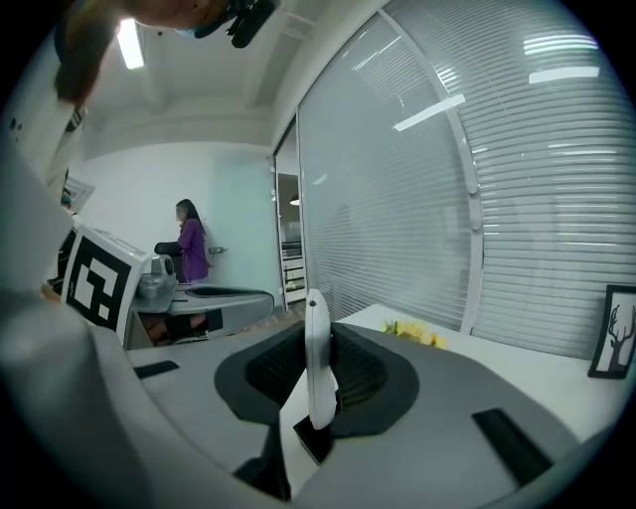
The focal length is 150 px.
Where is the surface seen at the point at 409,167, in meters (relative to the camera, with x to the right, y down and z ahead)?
(0.330, -0.301, 0.456)

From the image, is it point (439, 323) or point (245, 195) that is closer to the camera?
point (439, 323)

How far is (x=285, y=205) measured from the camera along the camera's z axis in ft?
7.00

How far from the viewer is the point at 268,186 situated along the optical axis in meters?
2.02

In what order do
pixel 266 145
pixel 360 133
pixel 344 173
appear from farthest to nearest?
1. pixel 266 145
2. pixel 344 173
3. pixel 360 133

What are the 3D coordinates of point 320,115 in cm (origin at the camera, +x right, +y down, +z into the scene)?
(1.1, -97.2, 87.0)

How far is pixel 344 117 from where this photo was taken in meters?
0.69

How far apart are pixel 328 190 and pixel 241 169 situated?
5.413ft

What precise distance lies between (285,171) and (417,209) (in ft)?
6.95

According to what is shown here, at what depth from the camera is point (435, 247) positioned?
42.2 cm

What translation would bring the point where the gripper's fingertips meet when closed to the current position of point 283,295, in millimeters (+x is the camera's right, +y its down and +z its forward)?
(-526, 635, 2078)

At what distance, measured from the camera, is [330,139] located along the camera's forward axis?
0.82 meters

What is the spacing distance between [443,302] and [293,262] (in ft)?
6.88

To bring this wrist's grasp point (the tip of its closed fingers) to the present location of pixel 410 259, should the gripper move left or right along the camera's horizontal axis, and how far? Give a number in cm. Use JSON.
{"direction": "right", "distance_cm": 34.9}

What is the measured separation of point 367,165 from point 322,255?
2.106 feet

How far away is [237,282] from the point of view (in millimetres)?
1865

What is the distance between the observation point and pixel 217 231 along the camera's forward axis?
1.72 m

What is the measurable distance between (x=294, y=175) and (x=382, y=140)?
183.4 centimetres

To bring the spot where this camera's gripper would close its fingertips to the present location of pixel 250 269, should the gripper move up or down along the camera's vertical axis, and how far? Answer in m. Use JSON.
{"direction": "down", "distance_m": 0.218}

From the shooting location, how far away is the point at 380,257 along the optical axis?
24.79 inches

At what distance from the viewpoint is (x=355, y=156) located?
675 mm

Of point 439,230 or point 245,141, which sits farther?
point 245,141

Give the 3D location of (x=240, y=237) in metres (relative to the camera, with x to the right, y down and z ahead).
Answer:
(-1.044, -0.177, 1.874)

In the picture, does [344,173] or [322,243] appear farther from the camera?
[322,243]

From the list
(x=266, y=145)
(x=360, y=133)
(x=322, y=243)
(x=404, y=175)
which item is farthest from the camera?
(x=266, y=145)

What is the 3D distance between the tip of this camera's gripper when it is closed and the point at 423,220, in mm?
524

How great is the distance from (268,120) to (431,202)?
2.80m
